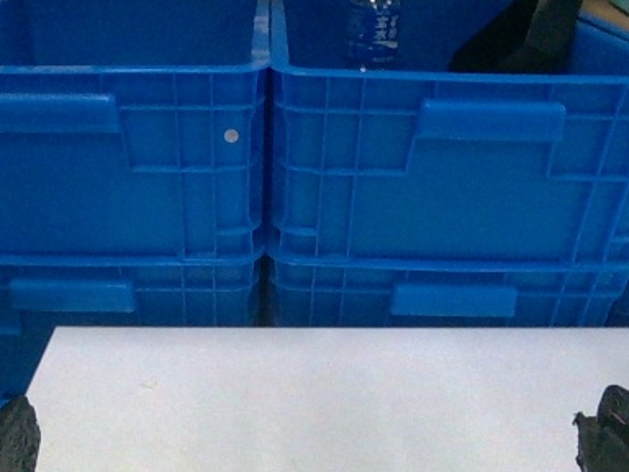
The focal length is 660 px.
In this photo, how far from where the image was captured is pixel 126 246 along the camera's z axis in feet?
1.72

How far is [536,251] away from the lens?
1.841 feet

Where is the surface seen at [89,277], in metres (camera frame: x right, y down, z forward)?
(-0.186, 0.034, 0.532)

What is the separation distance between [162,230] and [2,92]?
15.3 cm

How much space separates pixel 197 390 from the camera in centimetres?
47.6

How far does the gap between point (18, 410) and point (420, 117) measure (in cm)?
42.7

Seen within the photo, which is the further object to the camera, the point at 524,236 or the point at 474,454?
the point at 524,236

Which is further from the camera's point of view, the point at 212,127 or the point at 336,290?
the point at 336,290

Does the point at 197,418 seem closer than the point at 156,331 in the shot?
Yes

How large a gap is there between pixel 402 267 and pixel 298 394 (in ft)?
0.46

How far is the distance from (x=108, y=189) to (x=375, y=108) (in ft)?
0.69

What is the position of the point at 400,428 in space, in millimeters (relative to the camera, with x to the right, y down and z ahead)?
(59, 133, 456)

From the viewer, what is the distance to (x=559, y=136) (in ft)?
1.63

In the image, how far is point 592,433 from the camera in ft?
0.36

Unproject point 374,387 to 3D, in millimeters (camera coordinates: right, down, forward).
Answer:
(44, 113, 491)

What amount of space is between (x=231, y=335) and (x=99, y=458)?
0.16 m

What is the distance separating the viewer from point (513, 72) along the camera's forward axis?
702mm

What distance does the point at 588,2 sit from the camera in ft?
2.64

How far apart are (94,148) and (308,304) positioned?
0.22 metres

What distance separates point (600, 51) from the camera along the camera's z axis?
2.100ft

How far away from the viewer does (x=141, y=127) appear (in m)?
0.48
